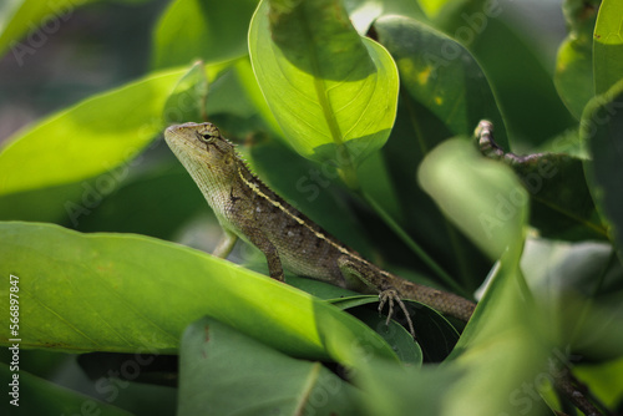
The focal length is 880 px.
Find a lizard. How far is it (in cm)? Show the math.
Location: (287, 227)
Edge pixels: (165, 137), (466, 319)
Size in pixels = sqrt((466 - 165)^2 + (319 - 137)^2) = 352 px
Real size ≈ 9.8 cm
Depth = focal length * real size / size in pixels = 880 * 9.8 / 352 = 24.5 cm
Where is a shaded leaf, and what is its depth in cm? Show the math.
Location: (440, 75)
Edge pixels: (384, 18), (506, 145)
Size in pixels = sqrt((506 - 384)^2 + (145 - 18)^2) = 176 px
Real size ≈ 4.0 cm
Depth = focal length * real size / size in pixels = 880 * 4.0 / 176 = 20.0 cm
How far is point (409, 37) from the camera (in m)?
0.20
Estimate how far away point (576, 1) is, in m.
0.21
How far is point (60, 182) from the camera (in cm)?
20.8
